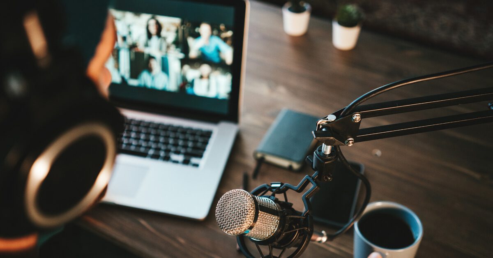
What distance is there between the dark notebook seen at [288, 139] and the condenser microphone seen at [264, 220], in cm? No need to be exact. 42 centimeters
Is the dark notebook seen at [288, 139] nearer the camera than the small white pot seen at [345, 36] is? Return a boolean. true
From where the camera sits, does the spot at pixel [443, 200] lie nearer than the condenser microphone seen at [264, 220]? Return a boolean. false
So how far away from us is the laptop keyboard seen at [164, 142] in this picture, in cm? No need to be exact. 119 centimeters
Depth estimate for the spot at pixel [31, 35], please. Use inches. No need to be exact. 26 inches
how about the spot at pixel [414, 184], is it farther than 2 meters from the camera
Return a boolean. false
